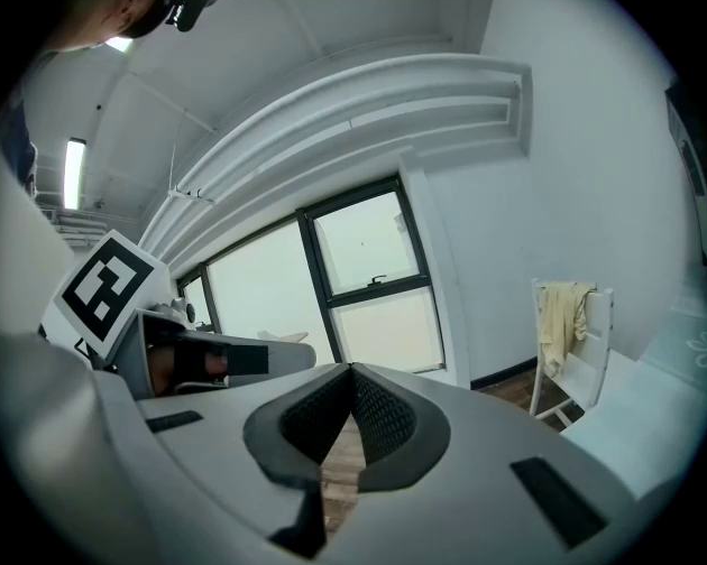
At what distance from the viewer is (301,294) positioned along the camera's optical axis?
5.111 ft

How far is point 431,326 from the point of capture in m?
1.339

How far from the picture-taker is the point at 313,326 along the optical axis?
1.550m

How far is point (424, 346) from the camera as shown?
4.493 ft

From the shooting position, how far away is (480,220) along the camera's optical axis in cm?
93.4

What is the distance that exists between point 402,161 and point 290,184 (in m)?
0.862

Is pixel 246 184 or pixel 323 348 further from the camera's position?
pixel 323 348

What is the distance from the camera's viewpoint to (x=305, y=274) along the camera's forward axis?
1533 mm

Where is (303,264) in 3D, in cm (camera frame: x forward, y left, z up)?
(153.4, 46.4, 17.2)

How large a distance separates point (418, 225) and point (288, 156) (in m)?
1.096

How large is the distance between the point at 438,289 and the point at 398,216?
0.679m

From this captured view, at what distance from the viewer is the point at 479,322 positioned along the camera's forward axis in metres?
0.980

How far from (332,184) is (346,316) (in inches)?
44.14

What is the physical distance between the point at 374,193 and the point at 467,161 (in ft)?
2.482

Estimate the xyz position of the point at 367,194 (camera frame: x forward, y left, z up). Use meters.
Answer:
(1.326, -0.118, 0.740)

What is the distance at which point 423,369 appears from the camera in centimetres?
138.1

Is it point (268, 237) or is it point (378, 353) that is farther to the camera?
point (268, 237)

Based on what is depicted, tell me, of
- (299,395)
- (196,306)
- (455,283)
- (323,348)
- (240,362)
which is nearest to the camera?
(299,395)

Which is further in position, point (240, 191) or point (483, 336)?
point (240, 191)

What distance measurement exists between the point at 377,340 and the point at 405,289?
0.513 m

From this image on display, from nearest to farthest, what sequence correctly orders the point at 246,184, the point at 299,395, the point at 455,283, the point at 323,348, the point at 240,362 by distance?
1. the point at 299,395
2. the point at 240,362
3. the point at 455,283
4. the point at 246,184
5. the point at 323,348

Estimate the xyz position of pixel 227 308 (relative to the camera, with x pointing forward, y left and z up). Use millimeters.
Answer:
(1828, 1583, -334)

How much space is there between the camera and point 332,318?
1469mm
